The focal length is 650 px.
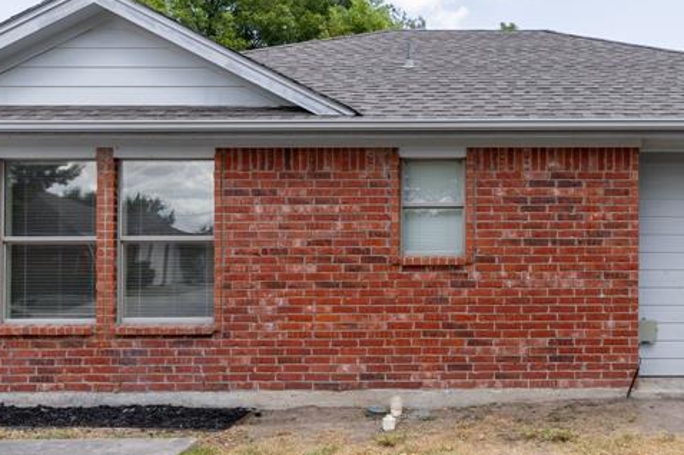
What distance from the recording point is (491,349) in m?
6.22

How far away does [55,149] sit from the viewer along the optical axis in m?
6.84

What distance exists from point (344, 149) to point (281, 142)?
599 mm

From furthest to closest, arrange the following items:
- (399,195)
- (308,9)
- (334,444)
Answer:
(308,9)
(399,195)
(334,444)

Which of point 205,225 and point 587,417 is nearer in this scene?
point 587,417

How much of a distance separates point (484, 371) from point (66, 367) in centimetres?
397

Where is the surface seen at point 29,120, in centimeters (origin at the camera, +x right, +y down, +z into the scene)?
(-279, -101, 662)

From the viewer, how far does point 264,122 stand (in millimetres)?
6202

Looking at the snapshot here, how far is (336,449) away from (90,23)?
195 inches

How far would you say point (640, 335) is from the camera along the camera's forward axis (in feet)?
21.4

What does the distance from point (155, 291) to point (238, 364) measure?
1095mm

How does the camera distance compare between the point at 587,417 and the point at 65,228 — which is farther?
the point at 65,228

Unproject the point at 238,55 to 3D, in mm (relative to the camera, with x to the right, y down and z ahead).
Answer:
(-984, -1725, 6699)

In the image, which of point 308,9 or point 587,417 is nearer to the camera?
point 587,417

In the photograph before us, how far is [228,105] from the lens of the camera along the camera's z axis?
689 cm

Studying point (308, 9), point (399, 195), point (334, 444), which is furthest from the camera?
point (308, 9)

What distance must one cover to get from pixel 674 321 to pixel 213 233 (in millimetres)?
4798

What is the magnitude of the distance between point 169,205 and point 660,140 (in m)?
4.85

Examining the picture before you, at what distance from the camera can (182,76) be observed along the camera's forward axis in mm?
7016

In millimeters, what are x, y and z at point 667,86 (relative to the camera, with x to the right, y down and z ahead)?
(3563, -1546, 6581)

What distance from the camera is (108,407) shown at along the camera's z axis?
22.4 ft

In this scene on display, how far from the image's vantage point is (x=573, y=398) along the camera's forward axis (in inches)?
238

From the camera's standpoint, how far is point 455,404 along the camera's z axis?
6.29 metres
